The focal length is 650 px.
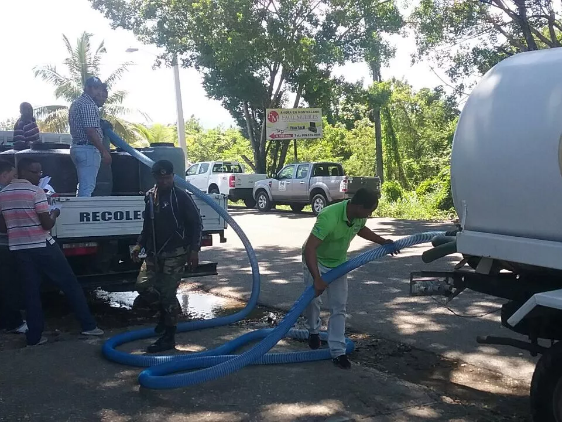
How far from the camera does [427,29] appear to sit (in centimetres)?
1887

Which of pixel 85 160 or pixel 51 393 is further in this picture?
pixel 85 160

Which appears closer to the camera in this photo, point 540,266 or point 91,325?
point 540,266

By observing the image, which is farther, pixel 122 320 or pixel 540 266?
pixel 122 320

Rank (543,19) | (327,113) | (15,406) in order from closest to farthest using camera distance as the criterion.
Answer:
1. (15,406)
2. (543,19)
3. (327,113)

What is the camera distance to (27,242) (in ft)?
20.2

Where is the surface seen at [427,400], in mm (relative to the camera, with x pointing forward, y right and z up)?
(4629, 1053, -1356)

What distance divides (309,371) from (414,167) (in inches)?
945

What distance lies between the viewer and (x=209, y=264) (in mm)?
7852

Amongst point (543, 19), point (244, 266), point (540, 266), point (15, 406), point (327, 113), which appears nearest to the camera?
point (540, 266)

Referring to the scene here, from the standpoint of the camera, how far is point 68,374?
5.34 m

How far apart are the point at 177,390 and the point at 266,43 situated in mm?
19866

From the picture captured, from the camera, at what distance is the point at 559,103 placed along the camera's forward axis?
3608mm

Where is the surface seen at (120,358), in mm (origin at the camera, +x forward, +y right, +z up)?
(5561, -1356, -1254)

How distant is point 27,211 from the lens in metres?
6.12

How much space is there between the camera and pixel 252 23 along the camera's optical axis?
23.2m

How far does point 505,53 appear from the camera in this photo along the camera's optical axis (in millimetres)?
18373

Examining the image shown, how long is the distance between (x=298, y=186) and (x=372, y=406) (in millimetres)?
17551

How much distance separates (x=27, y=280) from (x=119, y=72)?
29.4 m

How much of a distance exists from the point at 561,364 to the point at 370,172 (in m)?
29.1

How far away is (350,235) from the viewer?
5.39 m

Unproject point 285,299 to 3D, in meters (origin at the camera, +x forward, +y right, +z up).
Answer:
(8.25, 0.06, -1.13)

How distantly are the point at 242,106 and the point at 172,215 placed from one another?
2171 centimetres
